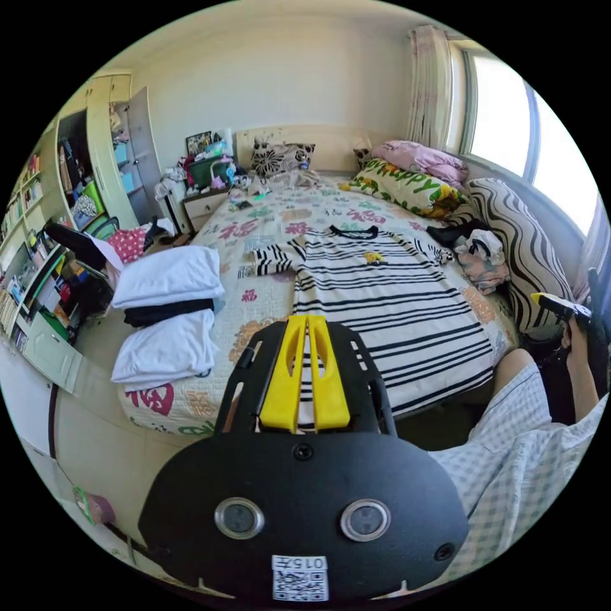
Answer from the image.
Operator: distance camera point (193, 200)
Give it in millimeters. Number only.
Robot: 1334
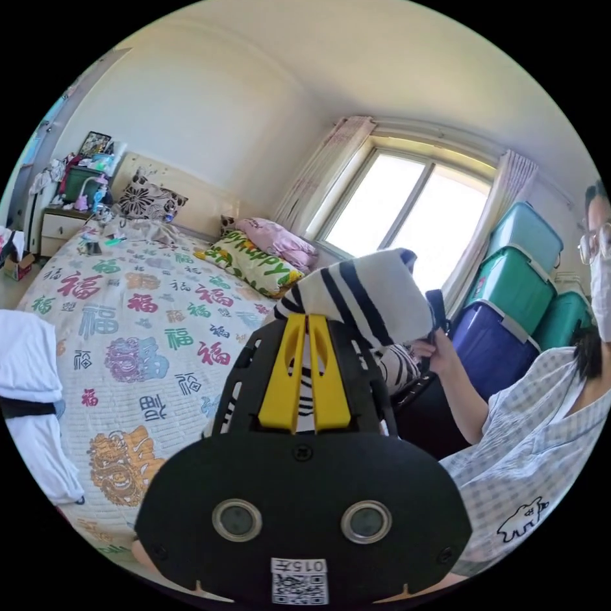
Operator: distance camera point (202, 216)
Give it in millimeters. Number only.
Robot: 1675
